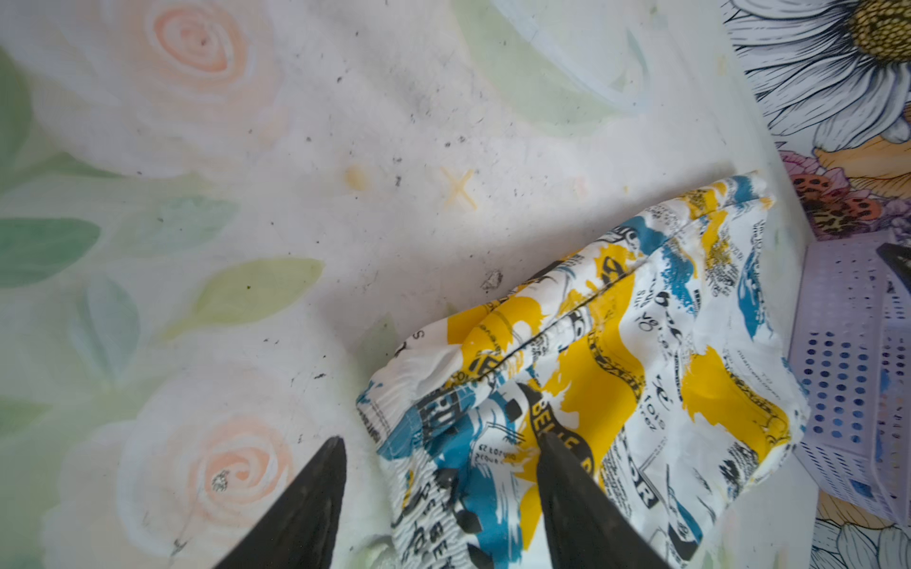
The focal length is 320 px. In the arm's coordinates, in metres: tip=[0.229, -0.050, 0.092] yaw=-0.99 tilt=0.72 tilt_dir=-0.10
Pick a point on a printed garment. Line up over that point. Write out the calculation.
Printed garment: pixel (627, 354)
Going straight down, the gripper lands at: (395, 419)
Offset right in the image ~ 0.173 m
Offset up in the image ~ 0.007 m
Image right, in the arm's axes = (cos(yaw), sin(yaw)) = (cos(-0.99), sin(-0.99)) = (0.549, -0.836)
Image up, in the arm's axes = (-sin(yaw), cos(yaw)) = (0.836, 0.549)
Move = offset right * image right + offset up * image up = 0.173 * (0.549, -0.836) + 0.007 * (0.836, 0.549) = (0.101, -0.141) m
Target = tip + move = (0.229, -0.050) + (0.101, -0.141) = (0.330, -0.191) m
Distance to move = sqrt(0.101**2 + (-0.141)**2) = 0.173 m
Lined up before the move (within 0.02 m)? 0.173 >= 0.02, so no
